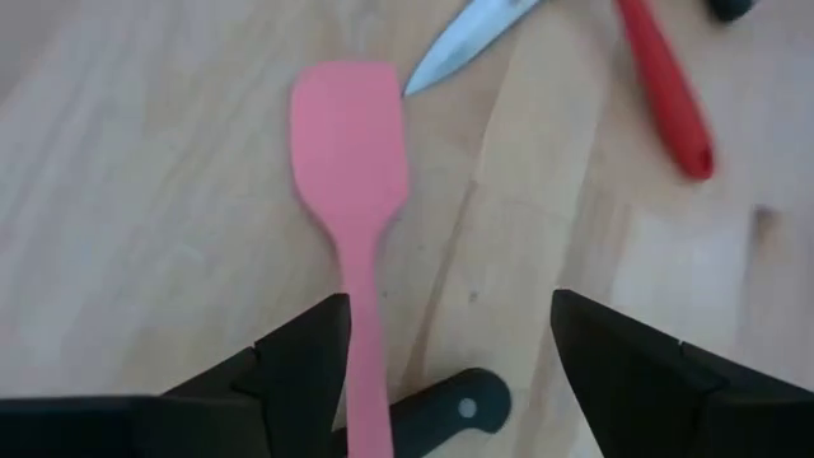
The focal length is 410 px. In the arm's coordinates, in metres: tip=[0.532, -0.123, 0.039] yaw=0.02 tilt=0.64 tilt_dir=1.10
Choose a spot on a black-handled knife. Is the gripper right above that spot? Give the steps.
Black-handled knife: pixel (444, 406)
Spot straight below the gripper: (406, 308)
Gap right in the image ~ 0.009 m
Gap up in the image ~ -0.030 m
Image right, in the arm's axes = (cos(yaw), sin(yaw)) = (cos(0.02), sin(0.02)) = (1.000, 0.020)
Image up, in the arm's axes = (-sin(yaw), cos(yaw)) = (-0.020, 1.000)
Move = gap right * image right + gap up * image up = 0.009 * (1.000, 0.020) + (-0.030) * (-0.020, 1.000) = (0.010, -0.030) m
Target = tip + move = (0.532, -0.123) + (0.010, -0.030) = (0.542, -0.153) m
Length of the move = sqrt(0.010**2 + (-0.030)**2) = 0.032 m
Lined up (within 0.02 m)? 0.032 >= 0.02, so no
